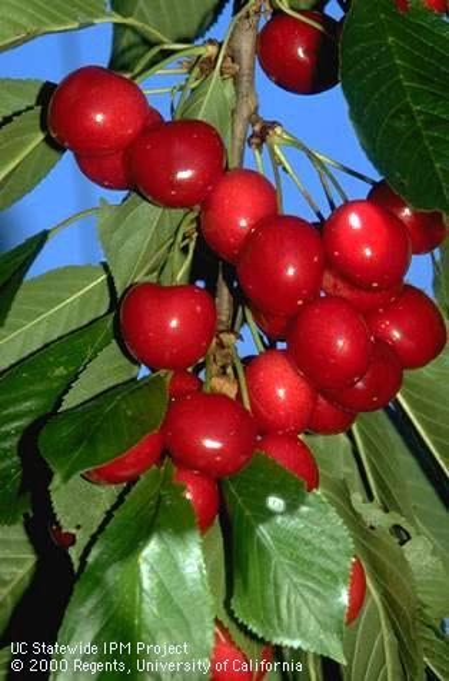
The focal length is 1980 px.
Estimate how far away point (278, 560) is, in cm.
48.7
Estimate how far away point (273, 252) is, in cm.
49.6
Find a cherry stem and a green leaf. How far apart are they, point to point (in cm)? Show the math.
Cherry stem: pixel (298, 183), depth ≈ 53.6 cm
Green leaf: pixel (288, 560), depth ≈ 48.7 cm
Offset across the image ≈ 9.6 cm
Depth offset = 53.6 - 48.7 = 4.9 cm
Distance = sqrt(offset across the image^2 + depth offset^2) = sqrt(9.6^2 + 4.9^2) = 10.8 cm
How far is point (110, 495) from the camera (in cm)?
51.0
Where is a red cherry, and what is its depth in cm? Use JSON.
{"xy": [280, 265], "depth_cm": 49.4}
